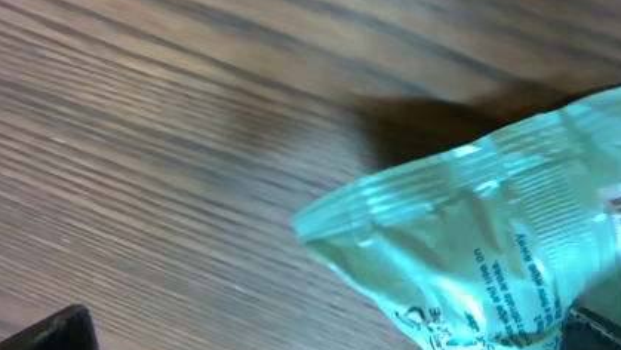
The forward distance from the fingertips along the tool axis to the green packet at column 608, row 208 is 0.8cm.
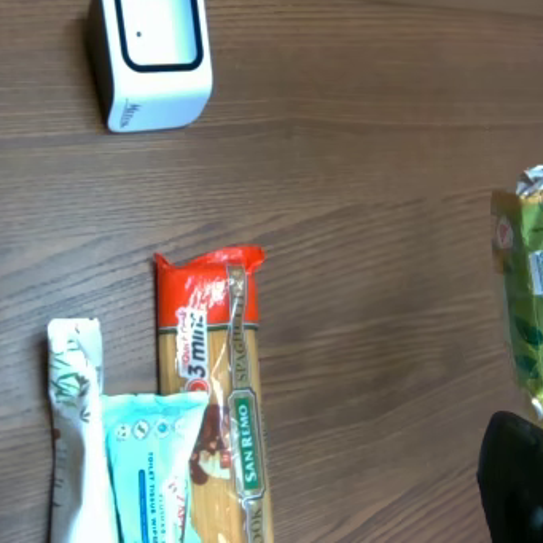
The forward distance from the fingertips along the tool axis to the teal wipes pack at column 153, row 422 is 21.4cm.
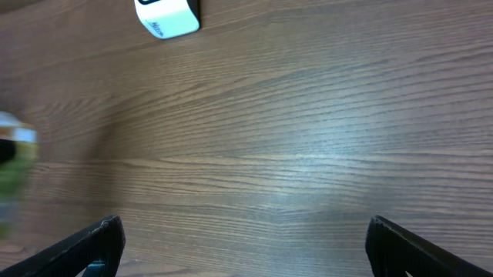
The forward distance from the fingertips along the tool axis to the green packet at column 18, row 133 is 17.2cm.
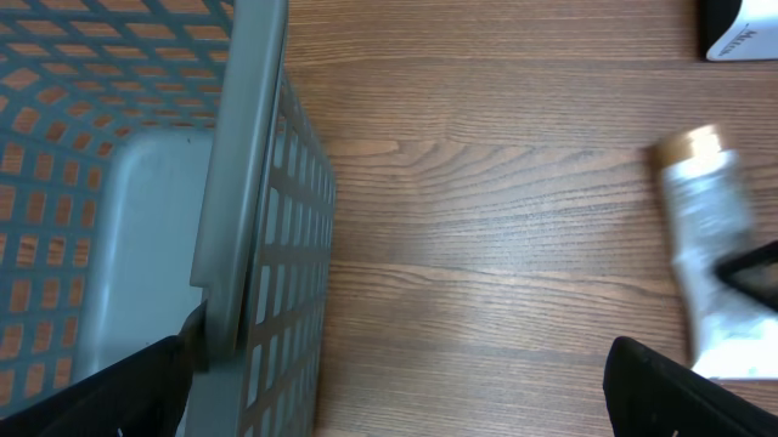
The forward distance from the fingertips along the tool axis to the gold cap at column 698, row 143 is 26.8cm.
